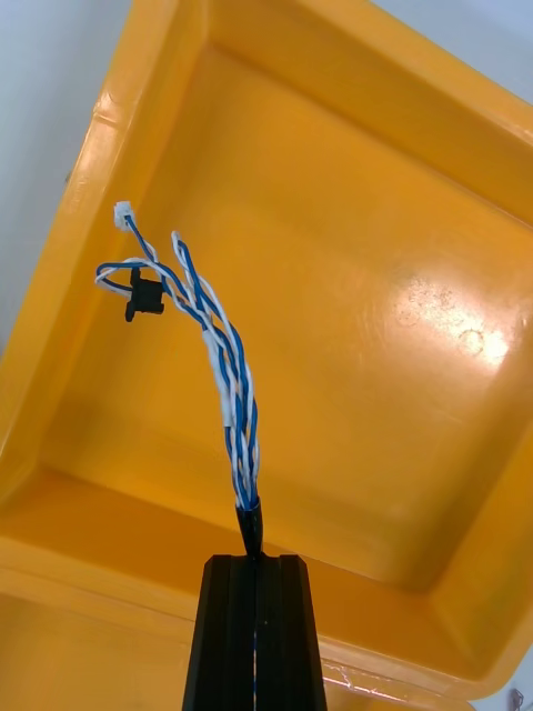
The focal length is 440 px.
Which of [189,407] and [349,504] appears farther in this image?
[349,504]

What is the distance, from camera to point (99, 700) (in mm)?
314

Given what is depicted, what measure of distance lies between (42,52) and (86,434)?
21.4 centimetres

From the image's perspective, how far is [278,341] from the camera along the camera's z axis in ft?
0.900

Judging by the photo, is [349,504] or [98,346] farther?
[349,504]

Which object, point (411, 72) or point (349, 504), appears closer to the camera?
point (411, 72)

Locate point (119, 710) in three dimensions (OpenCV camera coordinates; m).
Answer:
(-0.101, 0.261, 0.318)

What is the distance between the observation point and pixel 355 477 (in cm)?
30.0

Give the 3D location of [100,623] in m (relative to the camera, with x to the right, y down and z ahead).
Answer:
(-0.109, 0.187, 0.302)

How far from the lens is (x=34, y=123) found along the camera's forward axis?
0.235 metres

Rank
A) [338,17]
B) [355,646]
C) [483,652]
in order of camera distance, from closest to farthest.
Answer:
[338,17]
[355,646]
[483,652]

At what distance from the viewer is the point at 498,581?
0.289m

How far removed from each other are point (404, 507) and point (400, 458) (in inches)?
1.52

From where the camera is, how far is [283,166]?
0.253 metres

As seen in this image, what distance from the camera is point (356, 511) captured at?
30.6 cm

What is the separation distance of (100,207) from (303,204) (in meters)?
0.121

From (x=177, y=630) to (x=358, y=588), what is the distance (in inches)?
5.26

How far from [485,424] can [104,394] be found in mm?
257

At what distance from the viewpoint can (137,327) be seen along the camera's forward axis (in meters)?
0.263

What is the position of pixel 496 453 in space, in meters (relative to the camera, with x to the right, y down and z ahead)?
(0.171, 0.070, 0.310)

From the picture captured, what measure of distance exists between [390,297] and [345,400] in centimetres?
7.2

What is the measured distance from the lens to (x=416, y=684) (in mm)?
264

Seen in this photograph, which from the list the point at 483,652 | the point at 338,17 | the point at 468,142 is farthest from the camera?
the point at 483,652
